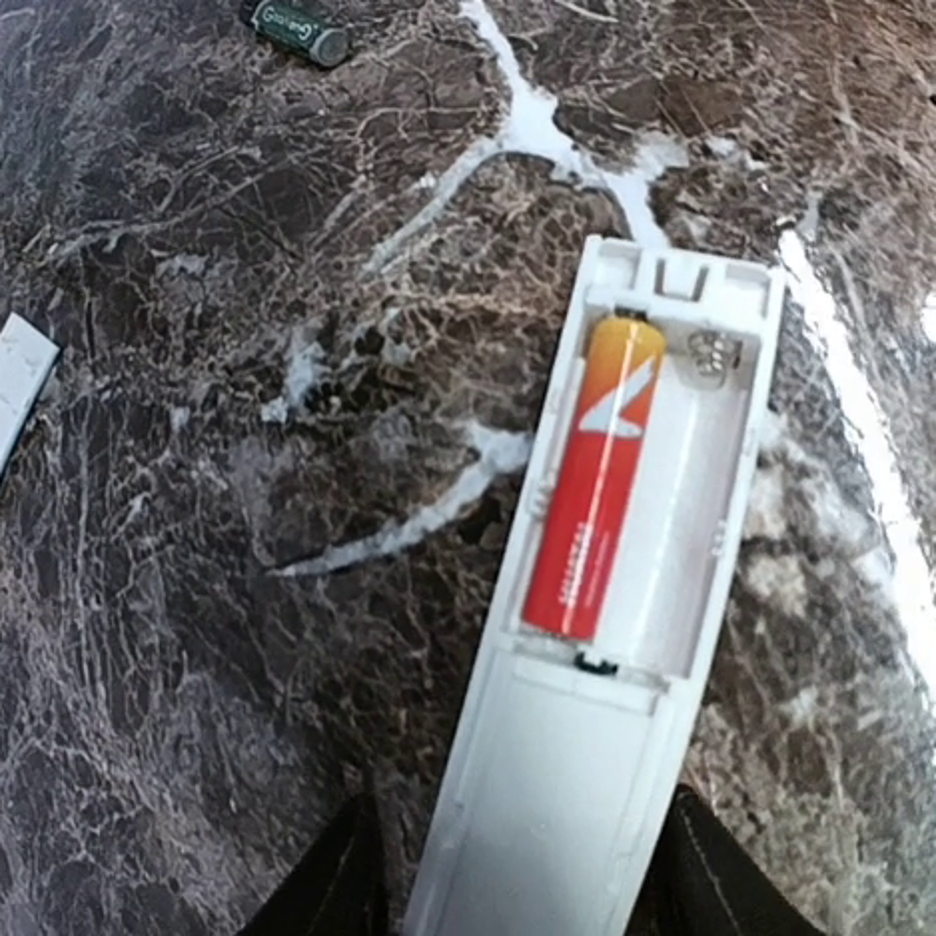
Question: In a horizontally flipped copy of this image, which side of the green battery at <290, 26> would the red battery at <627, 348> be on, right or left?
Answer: left

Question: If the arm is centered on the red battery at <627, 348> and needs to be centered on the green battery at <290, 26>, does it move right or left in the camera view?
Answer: left

